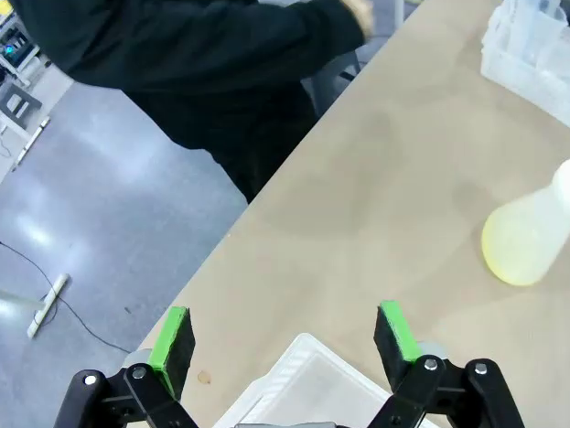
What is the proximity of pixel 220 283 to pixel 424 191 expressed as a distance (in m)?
0.285

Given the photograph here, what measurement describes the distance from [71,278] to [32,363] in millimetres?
607

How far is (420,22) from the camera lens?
0.532 metres

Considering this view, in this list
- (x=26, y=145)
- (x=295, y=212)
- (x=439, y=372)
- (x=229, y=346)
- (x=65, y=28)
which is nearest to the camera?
(x=439, y=372)

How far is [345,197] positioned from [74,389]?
37.8cm

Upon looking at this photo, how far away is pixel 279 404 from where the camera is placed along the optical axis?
1.095 ft

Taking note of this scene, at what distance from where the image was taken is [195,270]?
1386mm

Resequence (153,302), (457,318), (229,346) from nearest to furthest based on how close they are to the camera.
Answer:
(457,318), (229,346), (153,302)

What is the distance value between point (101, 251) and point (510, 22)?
1.834m

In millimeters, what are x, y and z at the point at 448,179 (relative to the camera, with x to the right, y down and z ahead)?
(215, -46, 397)

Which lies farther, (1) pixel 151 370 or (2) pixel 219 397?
(2) pixel 219 397

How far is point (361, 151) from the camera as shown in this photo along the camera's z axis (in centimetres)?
44.1

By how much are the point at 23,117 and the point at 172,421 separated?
11.188ft

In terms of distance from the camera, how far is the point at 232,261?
1.372ft

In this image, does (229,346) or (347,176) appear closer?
(229,346)

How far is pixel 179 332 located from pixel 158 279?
55.82 inches

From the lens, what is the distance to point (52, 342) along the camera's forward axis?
138.3 cm

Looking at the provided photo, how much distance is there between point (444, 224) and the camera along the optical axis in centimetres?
37.6

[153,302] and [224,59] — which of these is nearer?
[224,59]

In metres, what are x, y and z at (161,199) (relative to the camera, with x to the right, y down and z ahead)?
(-0.614, -0.072, 1.570)

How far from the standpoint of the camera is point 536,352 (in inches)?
11.24

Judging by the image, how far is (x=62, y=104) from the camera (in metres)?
2.226

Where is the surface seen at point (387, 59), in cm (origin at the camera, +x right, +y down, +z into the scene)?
(17.4, -26.2, 50.3)
